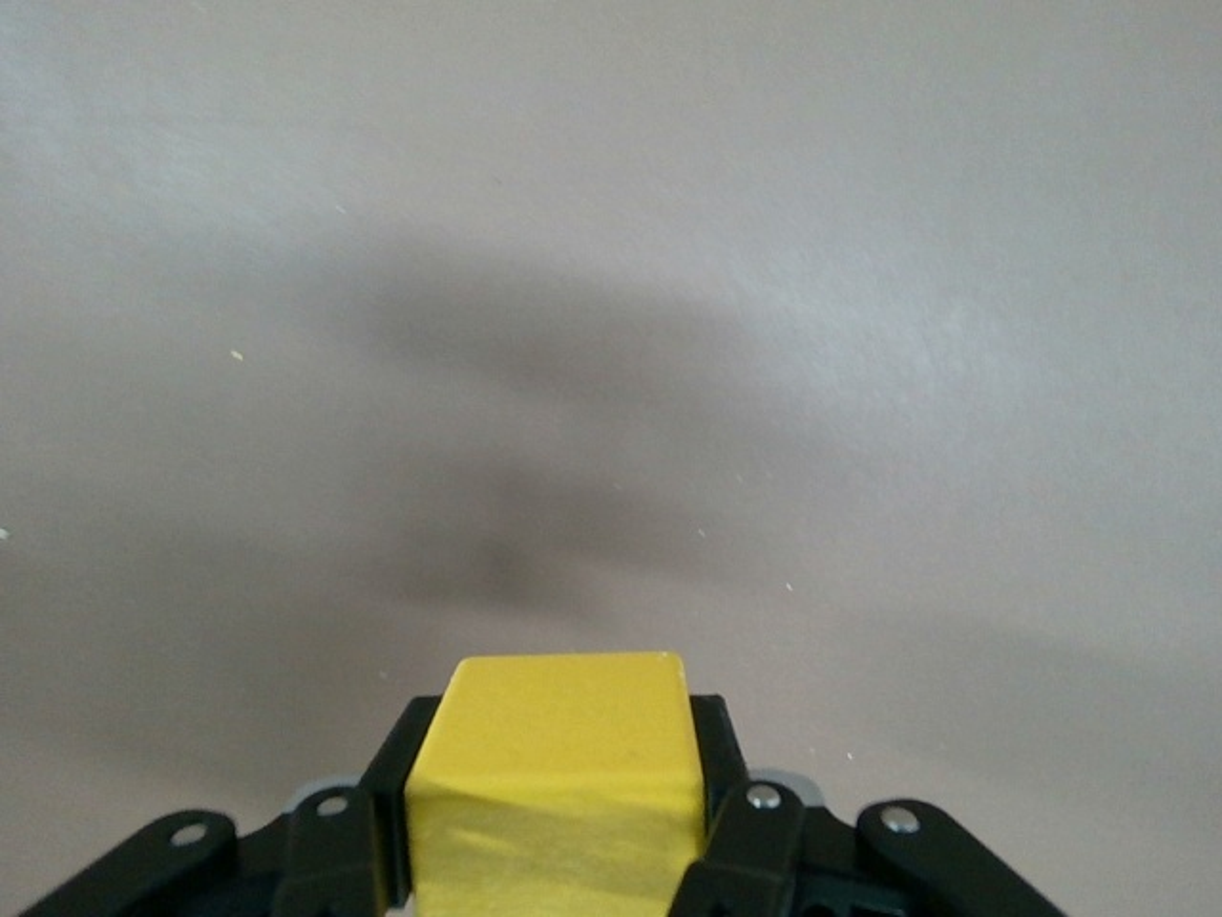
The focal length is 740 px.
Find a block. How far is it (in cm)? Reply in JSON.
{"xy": [554, 791], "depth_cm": 12.1}
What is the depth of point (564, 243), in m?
0.289
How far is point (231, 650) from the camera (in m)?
0.338
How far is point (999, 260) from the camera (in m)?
0.270
